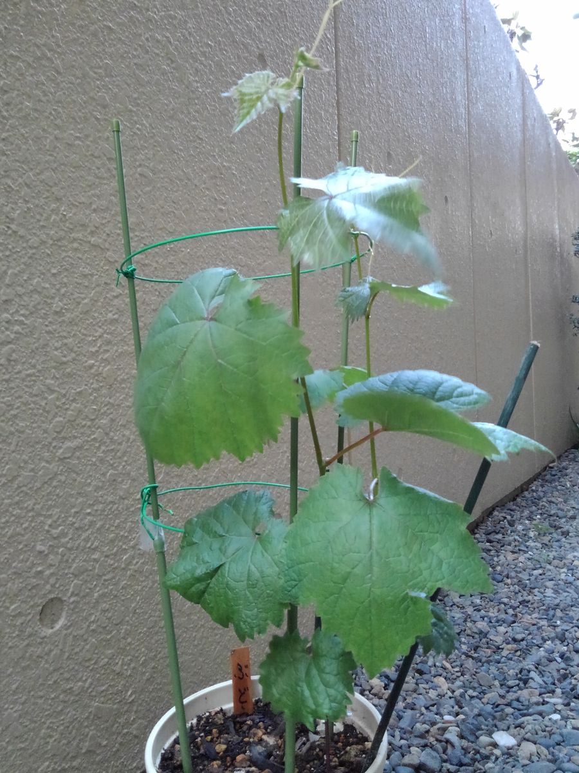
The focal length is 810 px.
**How wide must the gripper open to fit around the wooden plant label in cm? A rough figure will do.**
2

**How long is the green wire support ring @ (132,270) at its longest point in cm? A rough figure will do.**
23

**how far apart the tall metal stake @ (469,511) and the green metal garden stake @ (346,285)
(Unit: cm) A rough figure will do.**
26

**Which one is closer up, the wooden plant label or the tall metal stake @ (469,511)?**
tall metal stake

**Any idea how far the wooden plant label @ (242,681) is from the green wire support ring @ (132,270) in cm? A rough figure will do.**
46

